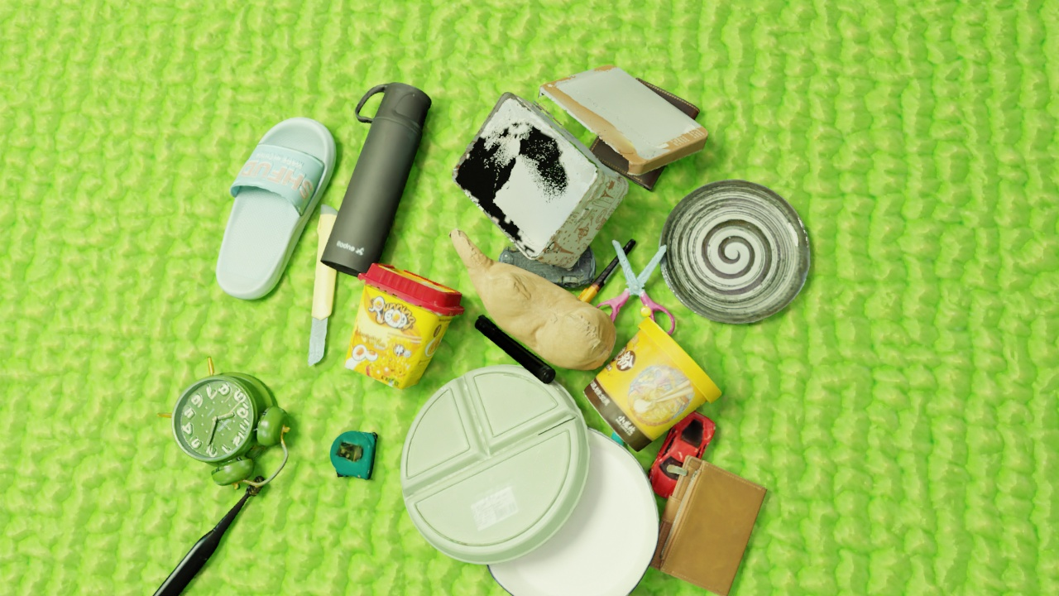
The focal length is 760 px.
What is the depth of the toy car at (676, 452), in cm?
87.4
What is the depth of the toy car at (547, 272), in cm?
92.5
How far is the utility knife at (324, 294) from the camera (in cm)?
95.2
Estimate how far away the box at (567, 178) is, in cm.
88.6
